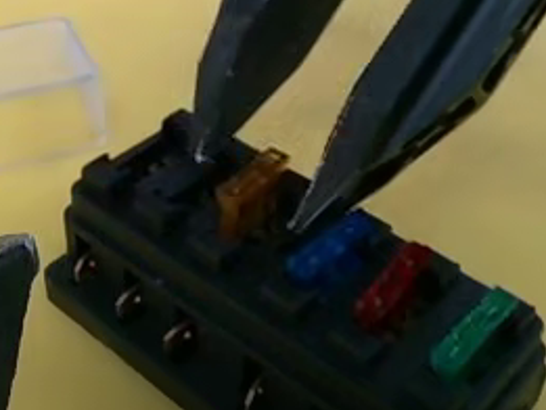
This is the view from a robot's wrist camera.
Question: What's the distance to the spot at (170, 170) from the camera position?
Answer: ~16 centimetres

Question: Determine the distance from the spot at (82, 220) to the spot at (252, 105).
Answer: ~4 centimetres

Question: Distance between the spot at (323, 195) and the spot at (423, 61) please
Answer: ~3 centimetres

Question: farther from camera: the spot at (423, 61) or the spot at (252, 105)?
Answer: the spot at (252, 105)

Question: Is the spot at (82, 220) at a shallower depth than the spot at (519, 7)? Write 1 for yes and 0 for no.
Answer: 0

